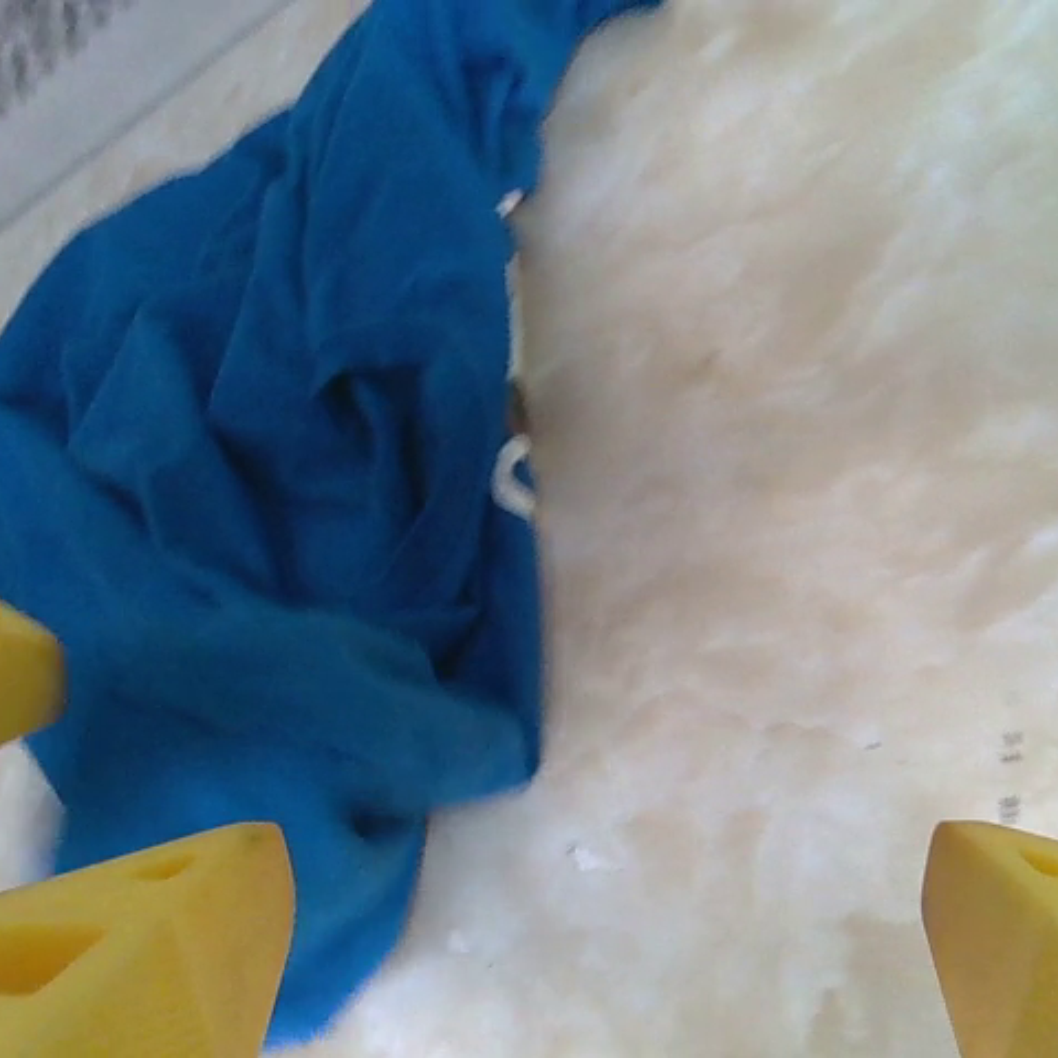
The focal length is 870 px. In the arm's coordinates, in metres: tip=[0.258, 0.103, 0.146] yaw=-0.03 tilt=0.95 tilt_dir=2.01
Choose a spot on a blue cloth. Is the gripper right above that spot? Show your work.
Blue cloth: pixel (241, 397)
Where the gripper would land: (917, 863)
Offset right in the image ~ -0.233 m
Offset up in the image ~ 0.176 m
Image right, in the arm's axes = (cos(yaw), sin(yaw)) = (cos(-0.03), sin(-0.03)) = (1.000, -0.030)
Image up, in the arm's axes = (-sin(yaw), cos(yaw)) = (0.030, 1.000)
Move = offset right * image right + offset up * image up = -0.233 * (1.000, -0.030) + 0.176 * (0.030, 1.000) = (-0.228, 0.183) m
Goal = tip + move = (0.258, 0.103) + (-0.228, 0.183) = (0.030, 0.286) m
Distance to move = sqrt((-0.228)**2 + 0.183**2) = 0.292 m
Lined up (within 0.02 m)? 0.292 >= 0.02, so no
